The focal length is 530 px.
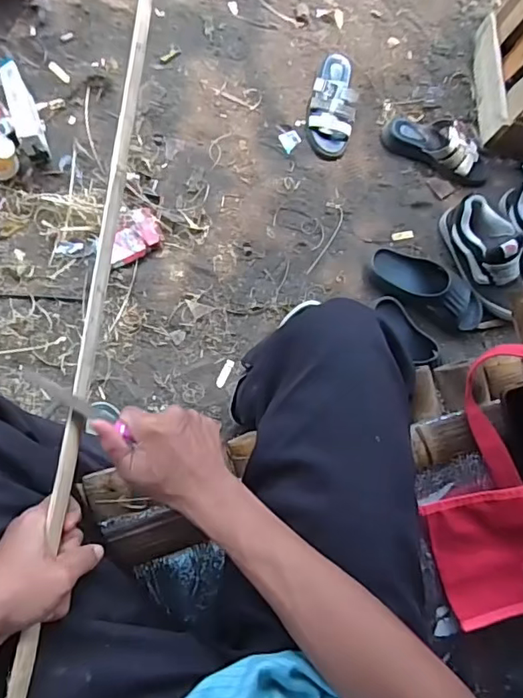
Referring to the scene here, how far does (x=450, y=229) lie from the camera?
3.657ft

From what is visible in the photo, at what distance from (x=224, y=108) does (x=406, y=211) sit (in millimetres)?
451

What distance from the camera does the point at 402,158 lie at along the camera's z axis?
1.185m

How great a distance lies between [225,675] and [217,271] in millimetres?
814

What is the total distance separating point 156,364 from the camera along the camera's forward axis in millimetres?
1030

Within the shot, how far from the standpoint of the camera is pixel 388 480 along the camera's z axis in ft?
1.518

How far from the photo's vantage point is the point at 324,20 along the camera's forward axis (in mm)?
1255

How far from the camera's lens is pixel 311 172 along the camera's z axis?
3.789 feet

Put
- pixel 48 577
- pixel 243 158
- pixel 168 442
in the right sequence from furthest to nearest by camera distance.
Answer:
pixel 243 158 > pixel 168 442 > pixel 48 577

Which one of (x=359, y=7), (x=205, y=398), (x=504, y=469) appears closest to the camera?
(x=504, y=469)

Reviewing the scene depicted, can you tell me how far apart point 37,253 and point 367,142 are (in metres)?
0.737

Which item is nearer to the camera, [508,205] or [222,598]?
[222,598]

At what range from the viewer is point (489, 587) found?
514 mm

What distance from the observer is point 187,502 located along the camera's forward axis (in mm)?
447

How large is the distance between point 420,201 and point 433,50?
396 mm

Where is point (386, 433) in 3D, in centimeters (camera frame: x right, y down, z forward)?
(11.3, 7.6, 47.9)

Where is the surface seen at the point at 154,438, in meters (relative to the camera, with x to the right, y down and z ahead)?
(-0.092, 0.076, 0.451)

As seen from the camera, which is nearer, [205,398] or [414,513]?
[414,513]

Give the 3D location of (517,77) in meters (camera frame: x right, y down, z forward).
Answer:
(0.543, -0.575, 1.145)

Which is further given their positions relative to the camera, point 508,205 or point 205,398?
point 508,205

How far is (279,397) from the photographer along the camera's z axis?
0.502m

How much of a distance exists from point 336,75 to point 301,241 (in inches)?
15.31

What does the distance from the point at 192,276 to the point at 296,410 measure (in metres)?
0.653
